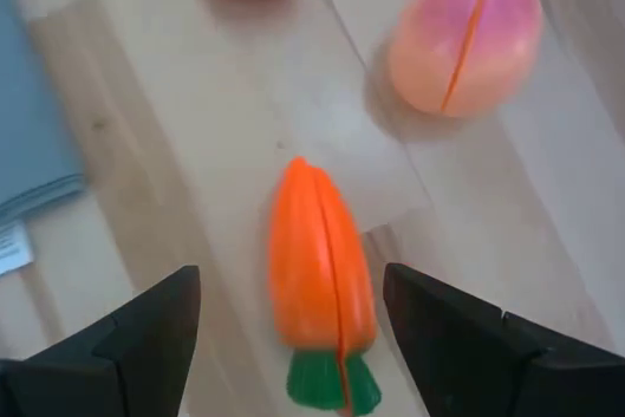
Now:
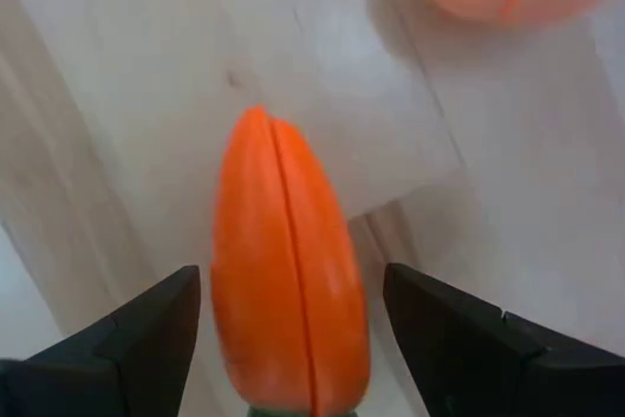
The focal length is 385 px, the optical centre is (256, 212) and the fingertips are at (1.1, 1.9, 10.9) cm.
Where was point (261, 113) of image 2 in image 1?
[304, 163]
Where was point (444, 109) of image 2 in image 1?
[416, 167]
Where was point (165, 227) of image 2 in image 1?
[226, 235]
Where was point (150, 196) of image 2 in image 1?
[218, 214]
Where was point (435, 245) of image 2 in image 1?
[415, 254]
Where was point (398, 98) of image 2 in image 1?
[386, 159]
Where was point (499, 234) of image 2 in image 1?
[458, 248]
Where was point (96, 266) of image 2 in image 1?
[176, 263]
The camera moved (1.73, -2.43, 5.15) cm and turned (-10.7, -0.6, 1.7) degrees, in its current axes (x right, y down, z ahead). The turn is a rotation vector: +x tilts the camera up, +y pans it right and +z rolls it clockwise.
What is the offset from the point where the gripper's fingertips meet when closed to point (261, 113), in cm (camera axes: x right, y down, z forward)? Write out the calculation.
In image 1: (304, 163)
Lens distortion: small
With the camera's turn undone = (304, 163) rotated by (10.7, 0.6, -1.7) degrees = (308, 86)
Shift in x = 308 − 261 = 47 px
Pixels from centre = 308 − 256 = 52 px
Depth = (focal length × move right − pixels from centre × move ahead) ÷ shift = (385 × 1.73 − 52 × 5.15) ÷ 47 = (666.05 − 267.8) ÷ 47 = 398.25 ÷ 47 = 8.5 cm
Right of the camera = (x − centre x) × depth ÷ focal length = (261 − 256) × 8.5 ÷ 385 = 0.1 cm
Down from the camera = (y − centre y) × depth ÷ focal length = (113 − 212) × 8.5 ÷ 385 = -2.2 cm
Offset = (right, down, depth) − fingertips = (0.1, -2.2, 8.5) − (1.1, 1.9, 10.9) = (-1.0, -4.1, -2.4) cm
If I closed now, would that point be between the fingertips? no
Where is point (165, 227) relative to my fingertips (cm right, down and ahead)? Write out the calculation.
In image 1: (226, 235)
Lens distortion: small
With the camera's turn undone = (226, 235) rotated by (10.7, 0.6, -1.7) degrees = (230, 164)
Shift in x = 230 − 165 = 65 px
Pixels from centre = 230 − 256 = -26 px
Depth = (focal length × move right − pixels from centre × move ahead) ÷ shift = (385 × 1.73 − (-26) × 5.15) ÷ 65 = (666.05 − (-133.9)) ÷ 65 = 799.95 ÷ 65 = 12.3 cm
Right of the camera = (x − centre x) × depth ÷ focal length = (165 − 256) × 12.3 ÷ 385 = -2.9 cm
Down from the camera = (y − centre y) × depth ÷ focal length = (227 − 212) × 12.3 ÷ 385 = 0.5 cm
Offset = (right, down, depth) − fingertips = (-2.9, 0.5, 12.3) − (1.1, 1.9, 10.9) = (-4.0, -1.4, 1.4) cm
If I closed now, would that point be between the fingertips? no
